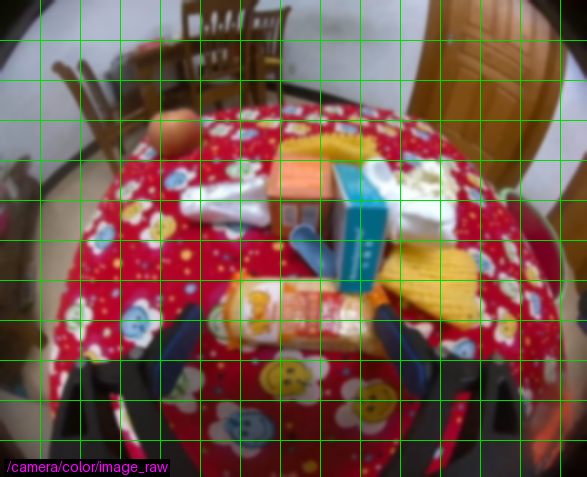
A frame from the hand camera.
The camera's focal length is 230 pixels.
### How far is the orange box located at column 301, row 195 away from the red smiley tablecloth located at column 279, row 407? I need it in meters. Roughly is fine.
0.13m

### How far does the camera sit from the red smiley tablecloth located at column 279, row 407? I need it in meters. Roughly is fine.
0.10m

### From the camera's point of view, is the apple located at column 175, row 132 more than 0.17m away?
yes

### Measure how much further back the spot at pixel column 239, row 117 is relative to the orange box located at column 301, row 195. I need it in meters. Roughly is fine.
0.18m

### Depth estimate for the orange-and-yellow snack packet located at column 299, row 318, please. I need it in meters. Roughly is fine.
0.11m

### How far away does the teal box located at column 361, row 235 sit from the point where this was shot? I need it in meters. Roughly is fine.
0.10m

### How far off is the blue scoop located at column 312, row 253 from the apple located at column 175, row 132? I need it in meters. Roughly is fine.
0.23m

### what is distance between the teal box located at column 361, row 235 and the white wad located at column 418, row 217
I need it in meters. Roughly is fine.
0.06m

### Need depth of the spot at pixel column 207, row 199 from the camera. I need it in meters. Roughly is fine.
0.16m

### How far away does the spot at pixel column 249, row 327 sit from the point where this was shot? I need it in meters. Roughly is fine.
0.12m

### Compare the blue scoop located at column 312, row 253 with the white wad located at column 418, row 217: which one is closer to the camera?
the white wad

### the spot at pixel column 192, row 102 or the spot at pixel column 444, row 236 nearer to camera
the spot at pixel column 444, row 236

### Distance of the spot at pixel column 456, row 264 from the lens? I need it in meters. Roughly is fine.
0.14m

